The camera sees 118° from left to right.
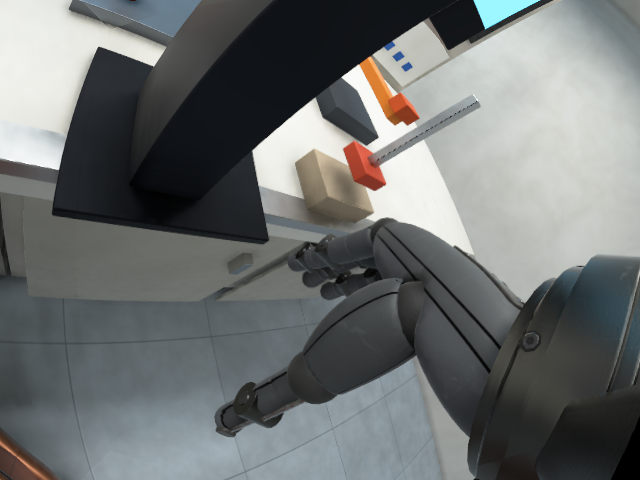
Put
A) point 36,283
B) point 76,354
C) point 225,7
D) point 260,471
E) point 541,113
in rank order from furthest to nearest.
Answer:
point 541,113 > point 260,471 > point 76,354 > point 36,283 > point 225,7

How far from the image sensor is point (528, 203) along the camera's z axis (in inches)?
77.84

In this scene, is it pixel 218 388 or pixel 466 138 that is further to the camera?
pixel 466 138

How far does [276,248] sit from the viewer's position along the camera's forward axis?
2.717ft

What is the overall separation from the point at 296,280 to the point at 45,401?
104.1 centimetres

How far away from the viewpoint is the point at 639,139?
1.363 metres

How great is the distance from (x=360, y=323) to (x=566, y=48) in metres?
3.156

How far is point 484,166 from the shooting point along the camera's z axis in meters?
2.224

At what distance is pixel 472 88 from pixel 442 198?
5.920 feet

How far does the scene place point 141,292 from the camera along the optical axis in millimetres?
894

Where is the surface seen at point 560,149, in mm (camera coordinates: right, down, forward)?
(1842, -693, 1817)

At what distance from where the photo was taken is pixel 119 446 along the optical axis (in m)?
0.720

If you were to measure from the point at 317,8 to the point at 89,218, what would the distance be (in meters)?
0.203

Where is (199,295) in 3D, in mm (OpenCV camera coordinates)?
(-451, 208, 1093)

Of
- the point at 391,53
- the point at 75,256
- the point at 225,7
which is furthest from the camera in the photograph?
the point at 391,53

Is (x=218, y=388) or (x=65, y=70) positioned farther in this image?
(x=218, y=388)

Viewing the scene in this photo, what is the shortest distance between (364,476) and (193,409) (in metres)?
1.153

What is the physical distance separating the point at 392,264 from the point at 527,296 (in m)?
2.400

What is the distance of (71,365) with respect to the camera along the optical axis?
0.727m

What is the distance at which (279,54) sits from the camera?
148 mm

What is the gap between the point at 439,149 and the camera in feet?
8.163

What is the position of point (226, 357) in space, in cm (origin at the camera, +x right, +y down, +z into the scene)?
(-39.6, 49.8, 121.5)

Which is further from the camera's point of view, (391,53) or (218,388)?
(391,53)
